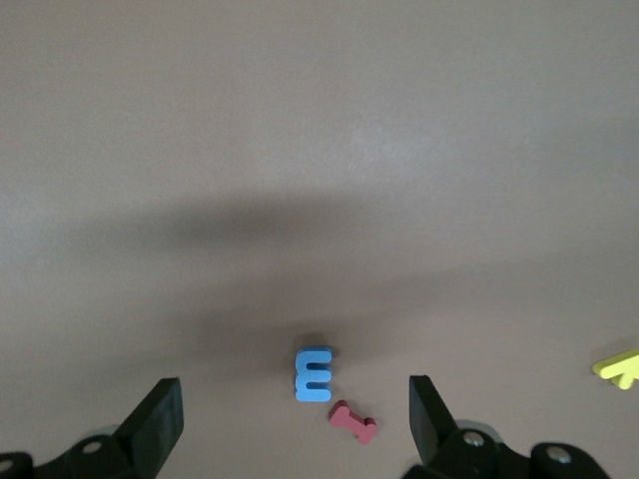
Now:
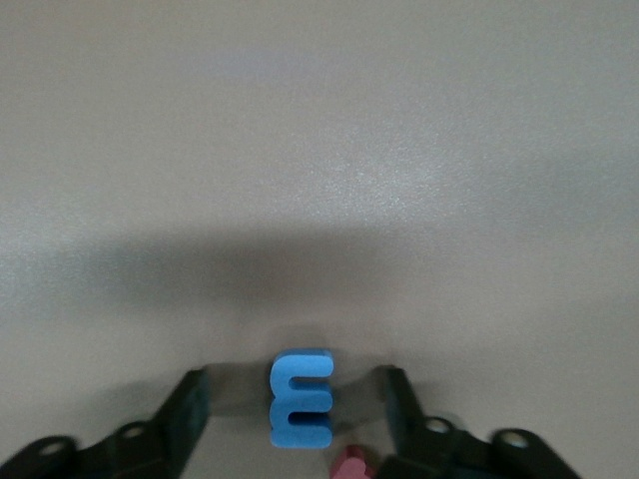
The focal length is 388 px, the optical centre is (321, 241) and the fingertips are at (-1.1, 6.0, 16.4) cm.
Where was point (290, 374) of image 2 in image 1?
[307, 361]
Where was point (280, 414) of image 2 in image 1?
[301, 383]
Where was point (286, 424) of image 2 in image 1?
[305, 388]
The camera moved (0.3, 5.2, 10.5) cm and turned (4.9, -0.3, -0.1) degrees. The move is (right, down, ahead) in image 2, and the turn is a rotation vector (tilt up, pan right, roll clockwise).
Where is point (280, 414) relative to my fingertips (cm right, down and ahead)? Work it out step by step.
Same point in image 1: (301, 383)
Lens distortion: small
Corrected for the turn = (301, 383) rotated by (-4.9, 0.3, 0.1) degrees = (302, 422)
Disparity in x = 302 - 280 = 22 px
Pixels from centre = 302 - 321 = -19 px
Depth = (focal length × move right - pixels from centre × move ahead) / disparity = (388 × 0.3 - (-19) × 10.5) / 22 = (116.4 - (-199.5)) / 22 = 315.9 / 22 = 14.4 cm
Right of the camera = (x - centre x) × depth / focal length = (280 - 321) × 14.4 / 388 = -1.5 cm
Down from the camera = (y - centre y) × depth / focal length = (414 - 241) × 14.4 / 388 = 6.4 cm
From the fingertips = (right, down, depth) - fingertips = (-1.5, 6.4, 14.4) - (-1.1, 6.0, 16.4) = (-0.4, 0.4, -2.0) cm
Between the fingers? yes
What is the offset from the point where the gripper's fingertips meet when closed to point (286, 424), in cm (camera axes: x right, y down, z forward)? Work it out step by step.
Same point in image 1: (305, 388)
Lens distortion: small
Corrected for the turn = (305, 388) rotated by (-4.9, 0.3, 0.1) degrees = (306, 427)
Disparity in x = 306 - 286 = 20 px
Pixels from centre = 306 - 321 = -15 px
Depth = (focal length × move right - pixels from centre × move ahead) / disparity = (388 × 0.3 - (-15) × 10.5) / 20 = (116.4 - (-157.5)) / 20 = 273.9 / 20 = 13.7 cm
Right of the camera = (x - centre x) × depth / focal length = (286 - 321) × 13.7 / 388 = -1.2 cm
Down from the camera = (y - centre y) × depth / focal length = (424 - 241) × 13.7 / 388 = 6.5 cm
From the fingertips = (right, down, depth) - fingertips = (-1.2, 6.5, 13.7) - (-1.1, 6.0, 16.4) = (-0.1, 0.5, -2.7) cm
Between the fingers? maybe
